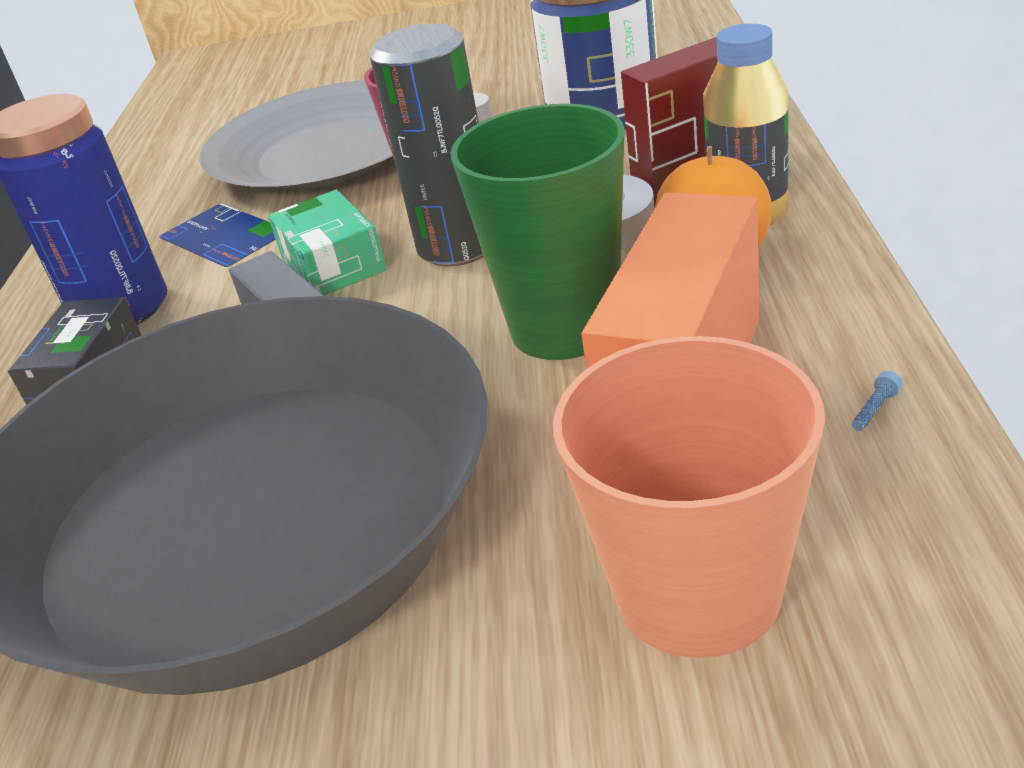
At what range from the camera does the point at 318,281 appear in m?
0.63

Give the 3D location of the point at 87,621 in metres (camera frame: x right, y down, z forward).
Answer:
(-0.180, 0.101, 0.444)

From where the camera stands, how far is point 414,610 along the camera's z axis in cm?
42.7

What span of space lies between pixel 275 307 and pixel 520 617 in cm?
23.0

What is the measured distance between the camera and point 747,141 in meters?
0.59

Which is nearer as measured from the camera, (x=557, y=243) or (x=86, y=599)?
(x=86, y=599)

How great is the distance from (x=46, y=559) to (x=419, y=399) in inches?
7.33

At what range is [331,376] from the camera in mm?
550

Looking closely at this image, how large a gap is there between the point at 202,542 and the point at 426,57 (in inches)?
10.96

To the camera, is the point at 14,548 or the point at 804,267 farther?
the point at 804,267

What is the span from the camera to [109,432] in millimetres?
531

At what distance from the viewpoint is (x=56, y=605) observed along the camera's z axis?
0.46 metres

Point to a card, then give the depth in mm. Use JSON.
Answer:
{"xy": [221, 235], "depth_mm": 724}

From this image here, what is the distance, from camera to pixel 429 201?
0.61 metres

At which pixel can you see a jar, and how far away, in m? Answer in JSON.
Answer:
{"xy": [76, 204], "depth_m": 0.588}

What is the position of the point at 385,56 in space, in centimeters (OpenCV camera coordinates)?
(-6.8, -17.7, 56.8)

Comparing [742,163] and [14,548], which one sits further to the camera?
[742,163]

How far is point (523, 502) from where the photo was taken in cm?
46.7

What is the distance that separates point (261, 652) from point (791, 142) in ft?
1.65
